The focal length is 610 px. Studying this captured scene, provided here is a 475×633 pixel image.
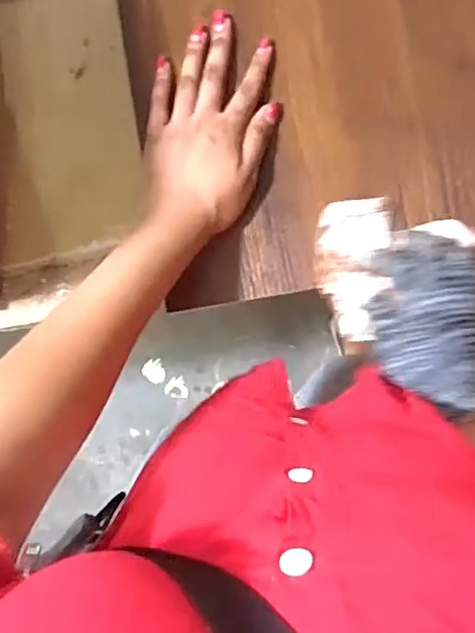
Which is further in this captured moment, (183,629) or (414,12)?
(414,12)

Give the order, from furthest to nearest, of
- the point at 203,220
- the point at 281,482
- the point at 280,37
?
the point at 280,37
the point at 203,220
the point at 281,482

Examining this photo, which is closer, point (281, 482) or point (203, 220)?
point (281, 482)

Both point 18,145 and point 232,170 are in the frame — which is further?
point 18,145

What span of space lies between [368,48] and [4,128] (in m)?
0.323

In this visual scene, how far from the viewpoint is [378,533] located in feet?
0.828

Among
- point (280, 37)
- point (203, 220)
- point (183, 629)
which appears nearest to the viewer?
point (183, 629)

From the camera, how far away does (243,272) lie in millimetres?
500

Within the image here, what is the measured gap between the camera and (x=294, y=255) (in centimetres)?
49.9

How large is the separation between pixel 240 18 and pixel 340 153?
148 mm

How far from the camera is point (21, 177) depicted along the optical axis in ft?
1.761

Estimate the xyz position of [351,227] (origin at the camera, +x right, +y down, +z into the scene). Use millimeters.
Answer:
(89, -70, 479)

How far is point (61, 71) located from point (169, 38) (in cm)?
10.4

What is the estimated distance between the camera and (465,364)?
0.426 metres

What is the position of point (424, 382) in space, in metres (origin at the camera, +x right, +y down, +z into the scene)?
(0.129, 0.045, 0.427)

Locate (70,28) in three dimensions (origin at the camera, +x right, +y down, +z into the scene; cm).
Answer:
(-15.1, -26.0, 54.2)

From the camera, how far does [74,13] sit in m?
0.544

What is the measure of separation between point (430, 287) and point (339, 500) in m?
0.206

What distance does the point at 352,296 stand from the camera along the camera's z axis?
18.77 inches

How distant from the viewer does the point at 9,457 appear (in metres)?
0.323

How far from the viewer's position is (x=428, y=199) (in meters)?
0.493

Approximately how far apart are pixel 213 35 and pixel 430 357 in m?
0.314

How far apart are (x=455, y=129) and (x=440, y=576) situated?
1.254 ft
